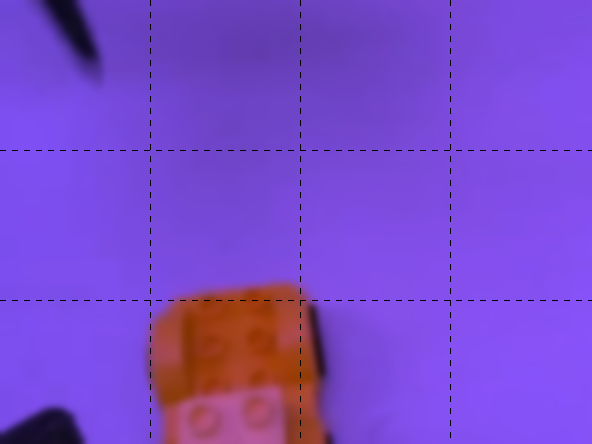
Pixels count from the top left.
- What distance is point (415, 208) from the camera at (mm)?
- Approximately 271 mm.
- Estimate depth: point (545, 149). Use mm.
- Point (545, 149) sits about 284 mm away.
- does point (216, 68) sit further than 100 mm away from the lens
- Yes
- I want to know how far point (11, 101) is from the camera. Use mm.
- About 337 mm.
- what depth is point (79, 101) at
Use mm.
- Looks like 333 mm.
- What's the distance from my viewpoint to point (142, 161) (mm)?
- Depth: 303 mm.
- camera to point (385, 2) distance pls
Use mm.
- Point (385, 2) sits about 361 mm away.
